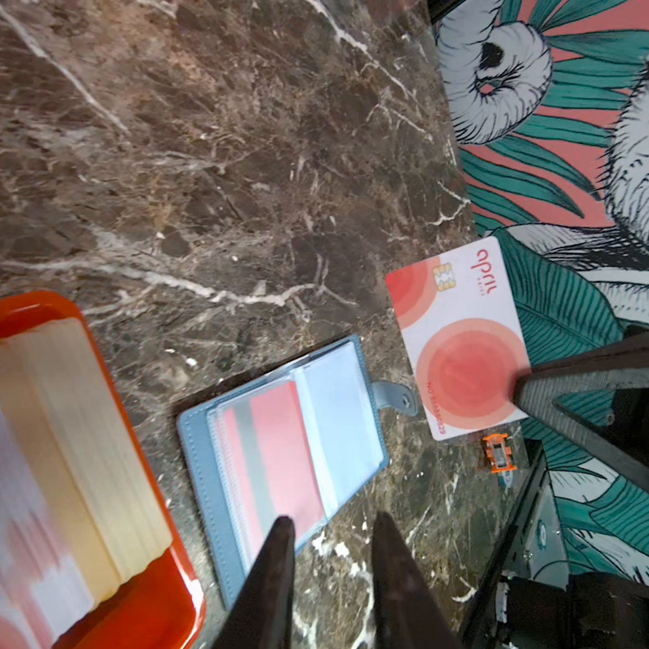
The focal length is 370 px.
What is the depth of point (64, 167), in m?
0.17
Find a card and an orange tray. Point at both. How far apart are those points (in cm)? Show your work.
Card: at (453, 300), depth ~ 17.9 cm
Orange tray: at (143, 628), depth ~ 14.2 cm
Gap in the image plane ~ 17.7 cm
Depth gap = 17.9 - 14.2 = 3.7 cm
Total distance = sqrt(gap in the image plane**2 + depth gap**2) = sqrt(17.7**2 + 3.7**2) = 18.1 cm
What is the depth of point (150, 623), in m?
0.14
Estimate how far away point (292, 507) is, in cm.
22.6
